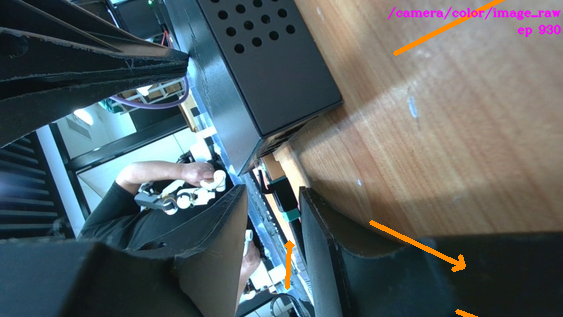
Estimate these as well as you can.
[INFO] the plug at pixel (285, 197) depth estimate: 13.7 centimeters.
